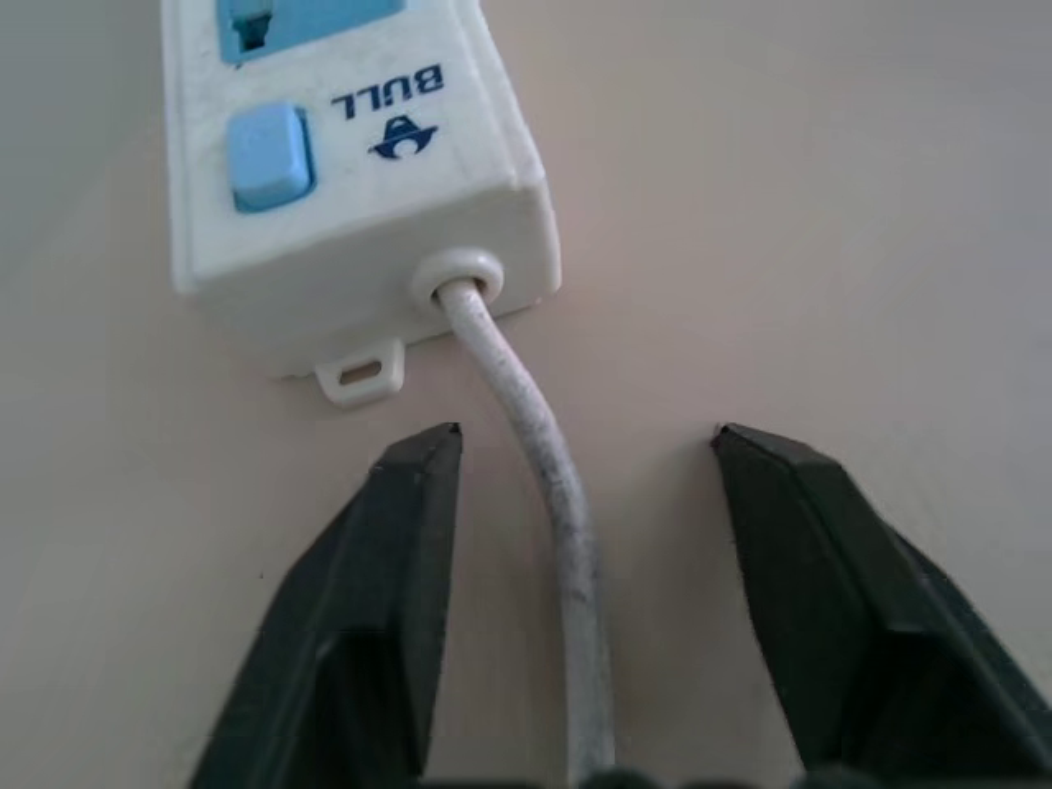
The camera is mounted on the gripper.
From the power strip at pixel (355, 168) to the small blue switch at pixel (268, 147): what is the 3D move in camera-relative left/right, up/down and forward/back?
Left 0.013m / up 0.004m / forward 0.000m.

Is the width of the small blue switch too great for fingers that open to 0.03m?
A: No B: Yes
A

